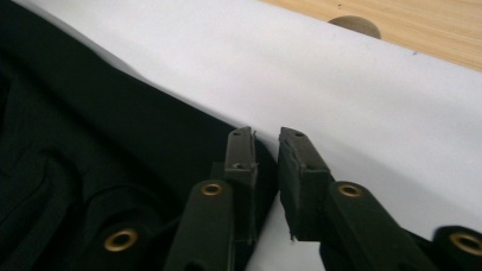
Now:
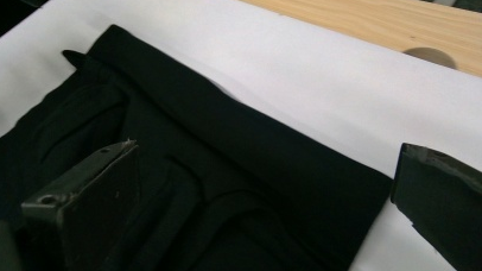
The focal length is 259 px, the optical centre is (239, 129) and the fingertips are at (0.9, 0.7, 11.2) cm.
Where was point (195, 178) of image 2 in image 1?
[72, 174]
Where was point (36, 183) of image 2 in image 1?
out of view
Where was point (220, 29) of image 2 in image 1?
out of view
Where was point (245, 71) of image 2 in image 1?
[155, 46]
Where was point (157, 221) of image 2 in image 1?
[31, 228]
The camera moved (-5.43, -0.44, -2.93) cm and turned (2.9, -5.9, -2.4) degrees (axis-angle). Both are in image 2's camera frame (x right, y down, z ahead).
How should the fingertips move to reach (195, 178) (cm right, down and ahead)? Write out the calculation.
Same point in image 1: (72, 174)
Lens distortion: small
With the camera's turn undone = (72, 174) rotated by (-2.9, 5.9, 2.4) degrees = (104, 178)
Shift in x = 104 - 195 = -91 px
Pixels from centre = 104 - 239 = -135 px
Depth = (focal length · move right - pixels from centre · move ahead) / shift = (259 · (-5.43) - (-135) · (-2.93)) / (-91) = (-1406.37 - 395.55) / (-91) = -1801.92 / (-91) = 19.8 cm
Right of the camera = (x - centre x) · depth / focal length = (195 - 239) · 19.8 / 259 = -3.4 cm
Down from the camera = (y - centre y) · depth / focal length = (178 - 129) · 19.8 / 259 = 3.7 cm
From the fingertips = (right, down, depth) - fingertips = (-3.4, 3.7, 19.8) - (0.9, 0.7, 11.2) = (-4.3, 3.0, 8.6) cm
Would closing now pinch that exact spot? no
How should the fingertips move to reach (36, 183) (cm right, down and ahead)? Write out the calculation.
Same point in image 1: out of view, so can't triangulate
Estimated depth ≈ 24.8 cm
Right of the camera ≈ -19.7 cm
Down from the camera ≈ 5.2 cm
From the fingertips = (right, down, depth) - fingertips = (-19.7, 5.2, 24.8) - (0.9, 0.7, 11.2) = (-20.6, 4.5, 13.6) cm
Would closing now pinch that exact spot? no
